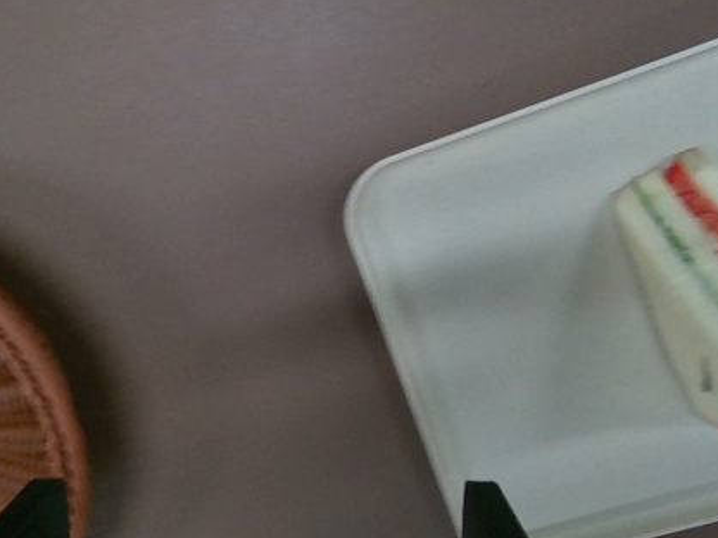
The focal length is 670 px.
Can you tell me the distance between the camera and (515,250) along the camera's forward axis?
36.8cm

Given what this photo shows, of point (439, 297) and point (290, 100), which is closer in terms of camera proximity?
point (290, 100)

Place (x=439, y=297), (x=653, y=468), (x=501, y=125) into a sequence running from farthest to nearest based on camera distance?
(x=653, y=468) > (x=439, y=297) > (x=501, y=125)

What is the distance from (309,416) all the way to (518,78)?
0.730 feet

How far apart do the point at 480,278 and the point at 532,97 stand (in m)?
0.099

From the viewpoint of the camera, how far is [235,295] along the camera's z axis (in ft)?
1.247

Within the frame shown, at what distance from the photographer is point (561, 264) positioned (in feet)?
1.213

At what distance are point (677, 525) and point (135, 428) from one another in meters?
0.331

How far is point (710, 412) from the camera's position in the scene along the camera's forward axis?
0.350m

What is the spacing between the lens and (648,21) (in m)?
0.337

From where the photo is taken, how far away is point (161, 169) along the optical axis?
14.24 inches

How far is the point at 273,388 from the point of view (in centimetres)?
39.6

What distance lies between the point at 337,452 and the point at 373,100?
20.8 centimetres

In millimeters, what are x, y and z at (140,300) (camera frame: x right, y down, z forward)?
(-127, 19, 382)

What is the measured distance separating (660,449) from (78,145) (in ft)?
1.225

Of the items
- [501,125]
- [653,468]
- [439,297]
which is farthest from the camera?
[653,468]

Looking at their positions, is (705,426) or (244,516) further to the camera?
(244,516)

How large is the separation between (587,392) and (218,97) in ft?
0.865

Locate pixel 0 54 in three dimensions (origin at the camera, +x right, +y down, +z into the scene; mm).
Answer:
(-192, -115, 346)

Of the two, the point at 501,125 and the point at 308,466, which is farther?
the point at 308,466

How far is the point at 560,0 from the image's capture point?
33.5 centimetres

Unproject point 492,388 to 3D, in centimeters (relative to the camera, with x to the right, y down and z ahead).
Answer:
(7.6, 6.9, 39.0)

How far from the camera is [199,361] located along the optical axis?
39.2cm
